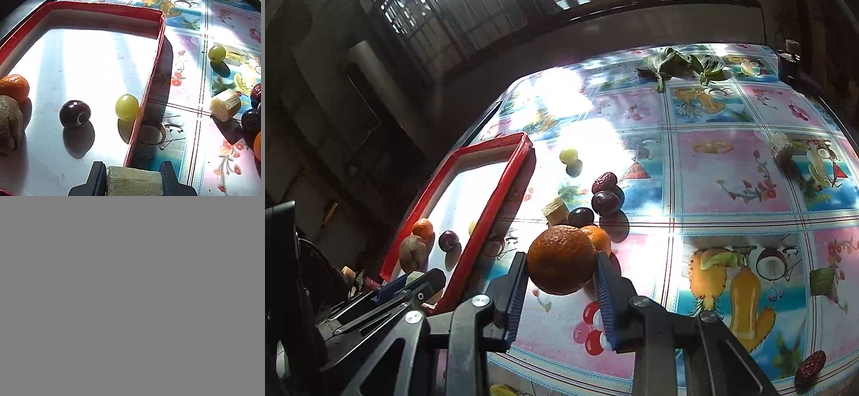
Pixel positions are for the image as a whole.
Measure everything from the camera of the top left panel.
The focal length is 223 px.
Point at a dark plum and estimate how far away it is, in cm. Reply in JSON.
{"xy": [74, 113], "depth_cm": 19.7}
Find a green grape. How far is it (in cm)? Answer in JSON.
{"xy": [216, 53], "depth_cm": 26.9}
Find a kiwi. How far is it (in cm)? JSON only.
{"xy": [1, 125], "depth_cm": 16.9}
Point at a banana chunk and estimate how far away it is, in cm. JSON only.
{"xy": [225, 104], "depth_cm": 20.7}
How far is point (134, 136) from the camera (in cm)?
17.8
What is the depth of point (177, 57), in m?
0.28
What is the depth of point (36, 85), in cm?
24.8
